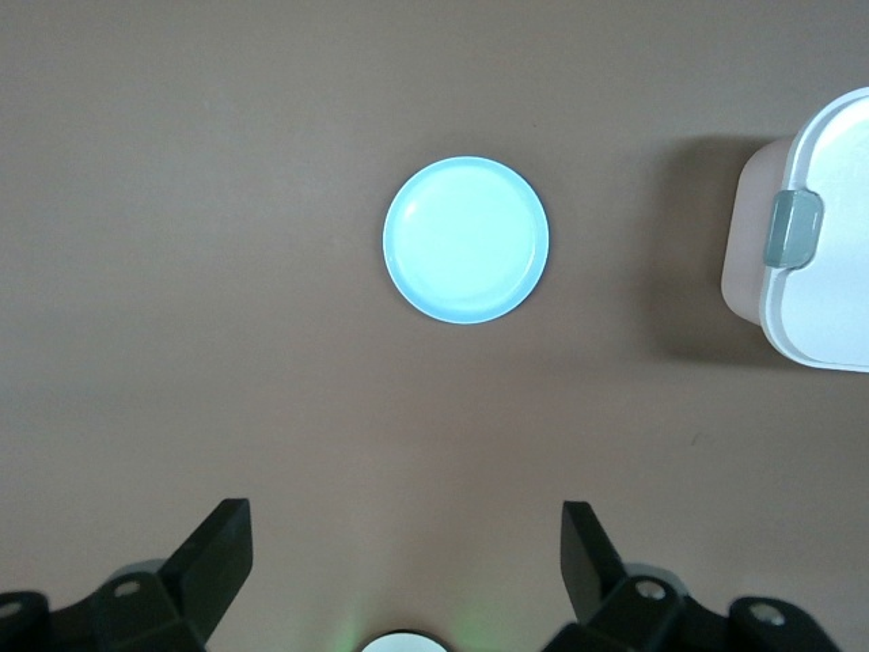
Check whether the light blue plate measures more than 50 cm from side to side.
no

Which is the more faraway one, the light blue plate or the white box? Reply in plain English.
The light blue plate.

